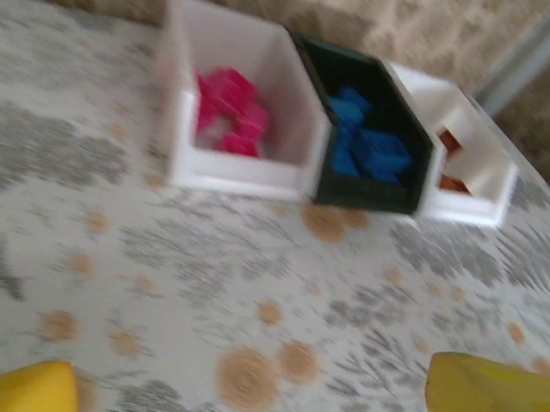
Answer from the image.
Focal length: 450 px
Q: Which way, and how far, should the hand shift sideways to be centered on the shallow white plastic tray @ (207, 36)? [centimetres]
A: 3.6 centimetres left
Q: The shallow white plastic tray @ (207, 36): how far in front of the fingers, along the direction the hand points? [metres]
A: 0.379 metres
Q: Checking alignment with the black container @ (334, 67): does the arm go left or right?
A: right
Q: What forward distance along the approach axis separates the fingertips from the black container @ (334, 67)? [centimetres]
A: 42.6 centimetres
